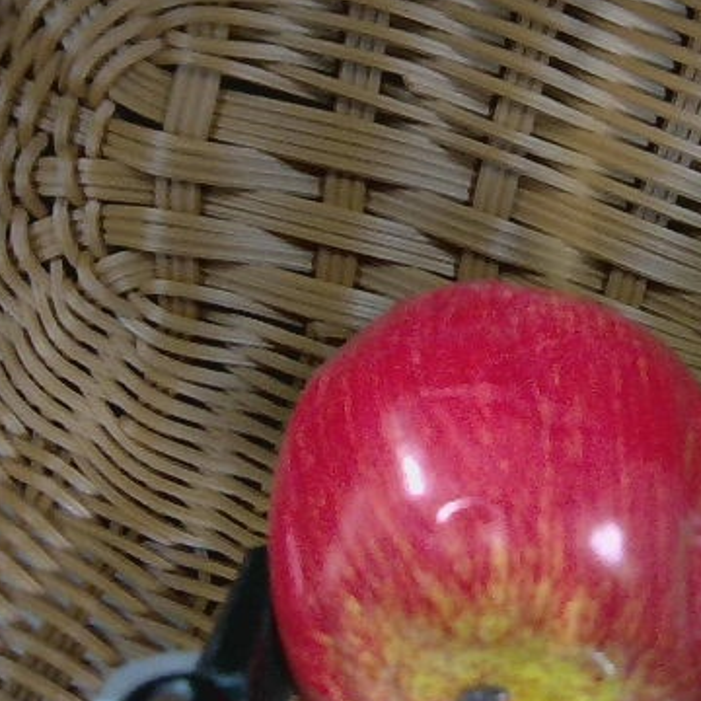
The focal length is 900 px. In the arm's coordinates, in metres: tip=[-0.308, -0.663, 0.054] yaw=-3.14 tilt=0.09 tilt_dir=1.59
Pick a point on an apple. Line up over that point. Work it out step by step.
Apple: at (520, 518)
Where the gripper would land: (495, 484)
Offset right in the picture ≈ -0.001 m
Offset up in the picture ≈ 0.031 m (as if seen from straight overhead; perspective puts the point's pixel below the landing spot)
Picture right, in the arm's axes = (cos(yaw), sin(yaw)) = (cos(-3.14), sin(-3.14)) = (-1.000, -0.002)
Picture up, in the arm's axes = (-sin(yaw), cos(yaw)) = (0.002, -1.000)
Move = offset right × picture right + offset up × picture up = -0.001 × (-1.000, -0.002) + 0.031 × (0.002, -1.000) = (0.001, -0.031) m
Target = tip + move = (-0.308, -0.663) + (0.001, -0.031) = (-0.307, -0.694) m
Distance to move = √(0.001² + (-0.031)²) = 0.031 m
Lined up before the move (within 0.02 m)? 0.031 ≥ 0.02, so no
